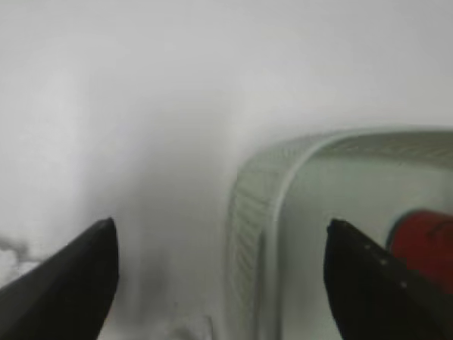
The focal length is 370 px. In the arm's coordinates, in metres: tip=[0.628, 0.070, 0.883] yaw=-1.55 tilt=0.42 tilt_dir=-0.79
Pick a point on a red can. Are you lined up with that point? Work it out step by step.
Red can: pixel (425, 240)
Going straight down, the gripper lands at: (164, 191)
Gap right in the image ≈ 0.154 m
Gap up in the image ≈ -0.030 m
Image right, in the arm's axes = (cos(yaw), sin(yaw)) = (cos(-1.55), sin(-1.55)) = (0.021, -1.000)
Image up, in the arm's axes = (-sin(yaw), cos(yaw)) = (1.000, 0.021)
Move = gap right × image right + gap up × image up = 0.154 × (0.021, -1.000) + (-0.030) × (1.000, 0.021) = (-0.027, -0.155) m
New position = tip + move = (0.628, 0.070) + (-0.027, -0.155) = (0.601, -0.085) m
Length of the move = √((-0.027)² + (-0.155)²) = 0.157 m
Lined up (within 0.02 m)? 0.157 ≥ 0.02, so no
